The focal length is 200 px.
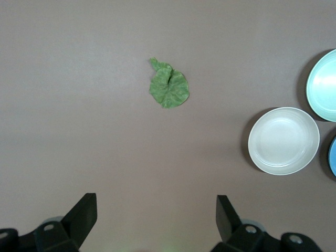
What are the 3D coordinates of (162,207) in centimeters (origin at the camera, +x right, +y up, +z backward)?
(-2.3, -25.3, -64.6)

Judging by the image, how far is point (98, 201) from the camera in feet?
2.133

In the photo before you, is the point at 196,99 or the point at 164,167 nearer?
the point at 196,99

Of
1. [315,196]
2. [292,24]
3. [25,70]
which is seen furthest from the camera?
[315,196]

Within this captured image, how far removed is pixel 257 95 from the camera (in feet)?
1.877

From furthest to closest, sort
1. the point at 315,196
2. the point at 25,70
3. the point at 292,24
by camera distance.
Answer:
1. the point at 315,196
2. the point at 25,70
3. the point at 292,24

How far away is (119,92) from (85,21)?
0.211 m

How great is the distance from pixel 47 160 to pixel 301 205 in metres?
0.806

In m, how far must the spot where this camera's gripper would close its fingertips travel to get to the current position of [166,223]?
0.549

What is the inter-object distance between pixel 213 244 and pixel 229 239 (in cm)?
66.6

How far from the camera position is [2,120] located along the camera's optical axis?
2.008 feet

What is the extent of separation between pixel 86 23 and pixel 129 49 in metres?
0.137

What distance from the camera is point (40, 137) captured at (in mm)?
618

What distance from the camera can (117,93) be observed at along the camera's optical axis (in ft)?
1.924

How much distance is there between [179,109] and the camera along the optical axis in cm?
58.9

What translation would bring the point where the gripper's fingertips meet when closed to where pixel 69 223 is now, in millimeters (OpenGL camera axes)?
(-46, 9, 50)

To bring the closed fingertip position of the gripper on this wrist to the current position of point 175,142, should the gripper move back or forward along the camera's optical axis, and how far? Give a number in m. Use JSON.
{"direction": "forward", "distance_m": 0.442}

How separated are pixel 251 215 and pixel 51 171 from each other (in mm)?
645

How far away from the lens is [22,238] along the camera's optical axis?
0.103 meters

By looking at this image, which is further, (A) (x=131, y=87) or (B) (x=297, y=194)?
(B) (x=297, y=194)

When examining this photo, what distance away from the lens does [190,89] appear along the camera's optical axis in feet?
1.892

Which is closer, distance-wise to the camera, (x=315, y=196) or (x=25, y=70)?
(x=25, y=70)

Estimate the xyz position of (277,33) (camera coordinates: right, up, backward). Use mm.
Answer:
(291, 256, -541)

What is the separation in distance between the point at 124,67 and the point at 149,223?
0.492m

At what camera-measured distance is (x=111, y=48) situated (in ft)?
1.848

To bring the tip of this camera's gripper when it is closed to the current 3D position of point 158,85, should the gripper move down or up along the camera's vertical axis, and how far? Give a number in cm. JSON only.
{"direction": "up", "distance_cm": 18.1}

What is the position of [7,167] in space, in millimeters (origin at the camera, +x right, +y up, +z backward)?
(-512, -124, -640)
